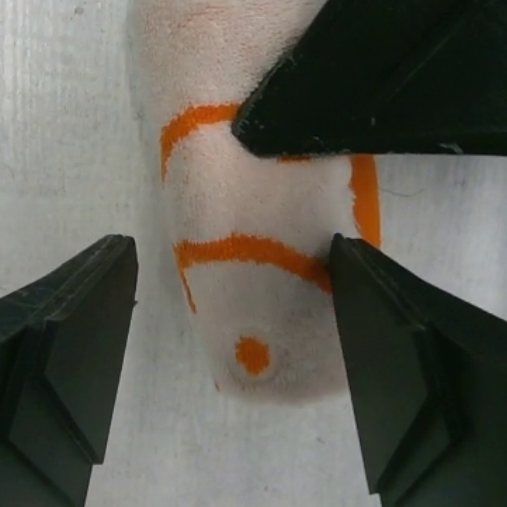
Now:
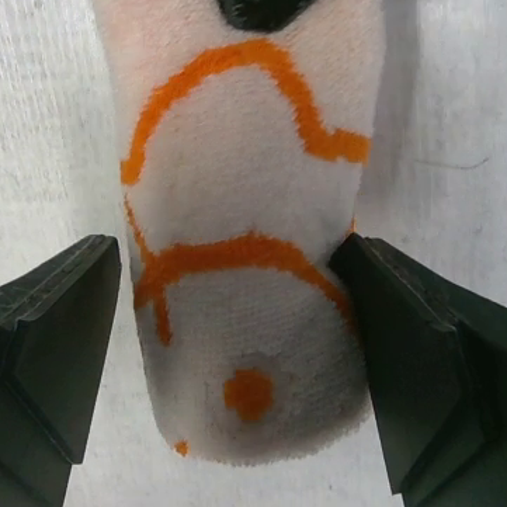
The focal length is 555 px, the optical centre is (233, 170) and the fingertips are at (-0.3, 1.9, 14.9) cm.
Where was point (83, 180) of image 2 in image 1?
[86, 178]
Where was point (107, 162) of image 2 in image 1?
[113, 163]
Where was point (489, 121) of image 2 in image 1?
[426, 161]
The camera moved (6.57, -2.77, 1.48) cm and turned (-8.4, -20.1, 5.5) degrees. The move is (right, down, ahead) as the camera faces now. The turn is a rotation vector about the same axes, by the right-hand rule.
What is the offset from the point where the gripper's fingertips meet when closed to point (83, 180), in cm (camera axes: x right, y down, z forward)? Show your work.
Match in image 1: (86, 178)
Lens distortion: small
Corrected for the turn = (86, 178) rotated by (8.4, 20.1, -5.5) degrees = (281, 101)
Shift in x = 281 - 83 = 198 px
Pixels from centre = 281 - 233 = 48 px
Depth = (focal length * move right - pixels from centre * move ahead) / shift = (555 * 6.57 - 48 * 1.48) / 198 = (3646.35 - 71.04) / 198 = 3575.31 / 198 = 18.1 cm
Right of the camera = (x - centre x) * depth / focal length = (83 - 233) * 18.1 / 555 = -4.9 cm
Down from the camera = (y - centre y) * depth / focal length = (180 - 170) * 18.1 / 555 = 0.3 cm
From the fingertips = (right, down, depth) - fingertips = (-4.9, 0.3, 18.1) - (-0.3, 1.9, 14.9) = (-4.6, -1.6, 3.2) cm
Between the fingers? no
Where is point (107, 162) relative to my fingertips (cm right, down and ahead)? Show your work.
Match in image 1: (113, 163)
Lens distortion: small
Corrected for the turn = (113, 163) rotated by (8.4, 20.1, -5.5) degrees = (306, 83)
Shift in x = 306 - 107 = 199 px
Pixels from centre = 306 - 233 = 73 px
Depth = (focal length * move right - pixels from centre * move ahead) / shift = (555 * 6.57 - 73 * 1.48) / 199 = (3646.35 - 108.04) / 199 = 3538.31 / 199 = 17.8 cm
Right of the camera = (x - centre x) * depth / focal length = (107 - 233) * 17.8 / 555 = -4.0 cm
Down from the camera = (y - centre y) * depth / focal length = (162 - 170) * 17.8 / 555 = -0.3 cm
From the fingertips = (right, down, depth) - fingertips = (-4.0, -0.3, 17.8) - (-0.3, 1.9, 14.9) = (-3.7, -2.2, 2.9) cm
Between the fingers? no
